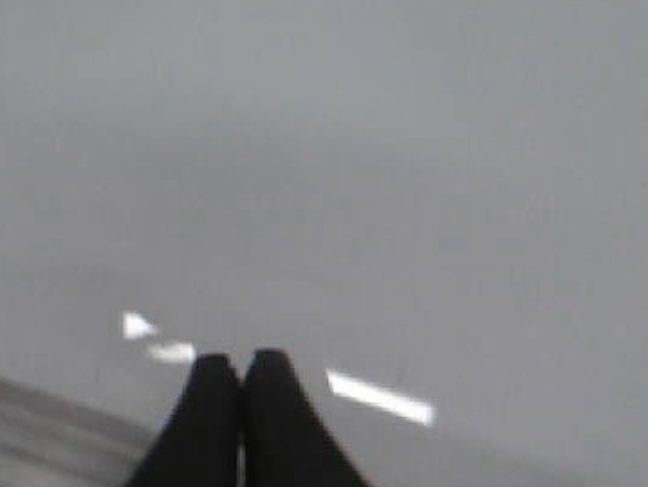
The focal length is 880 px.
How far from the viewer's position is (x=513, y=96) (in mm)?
174

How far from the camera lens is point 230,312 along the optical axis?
0.552 ft

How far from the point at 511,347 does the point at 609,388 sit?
19mm

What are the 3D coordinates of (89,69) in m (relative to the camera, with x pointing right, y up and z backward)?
(-0.046, 0.034, -0.168)

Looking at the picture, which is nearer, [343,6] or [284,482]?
[284,482]

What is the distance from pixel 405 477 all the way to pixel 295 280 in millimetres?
41

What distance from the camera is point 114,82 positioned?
0.168m

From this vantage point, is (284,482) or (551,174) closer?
(284,482)

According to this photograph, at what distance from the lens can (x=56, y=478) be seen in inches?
6.25

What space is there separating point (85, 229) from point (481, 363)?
7.9cm

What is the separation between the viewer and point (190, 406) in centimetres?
9.7

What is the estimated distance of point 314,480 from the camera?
83 mm

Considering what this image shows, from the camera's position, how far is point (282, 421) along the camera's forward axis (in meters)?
0.094

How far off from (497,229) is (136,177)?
0.070 m

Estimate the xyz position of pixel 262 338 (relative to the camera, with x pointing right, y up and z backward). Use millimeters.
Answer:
(-12, -18, -169)

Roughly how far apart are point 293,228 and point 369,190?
0.64 inches

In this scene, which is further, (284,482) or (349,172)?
(349,172)

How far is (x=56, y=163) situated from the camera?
167 mm

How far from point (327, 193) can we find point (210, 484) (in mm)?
94

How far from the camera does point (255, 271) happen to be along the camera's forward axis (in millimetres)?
169

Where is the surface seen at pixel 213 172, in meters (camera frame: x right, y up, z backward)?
(-0.021, 0.014, -0.169)
